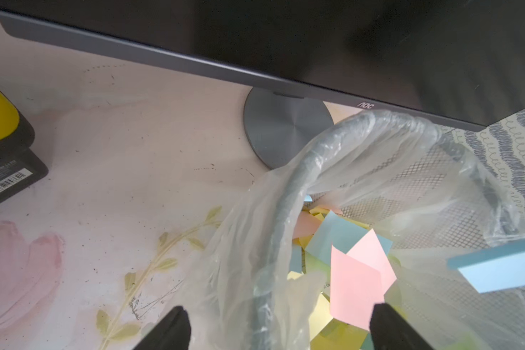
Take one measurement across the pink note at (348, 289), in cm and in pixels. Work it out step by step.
Actual size: about 5.1 cm
Opposite edges: (334, 317), (363, 263)
Size in the image = sqrt((363 - 334)^2 + (317 - 263)^2) = 61 px
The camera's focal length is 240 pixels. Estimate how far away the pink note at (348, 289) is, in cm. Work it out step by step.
Distance from the camera = focal length * actual size / size in the image = 240 * 5.1 / 61 = 20.1 cm
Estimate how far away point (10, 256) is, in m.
0.254
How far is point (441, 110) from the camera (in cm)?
34.5
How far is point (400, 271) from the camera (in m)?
0.256
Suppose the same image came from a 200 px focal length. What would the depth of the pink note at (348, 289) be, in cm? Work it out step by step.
Distance from the camera = focal length * actual size / size in the image = 200 * 5.1 / 61 = 16.7 cm
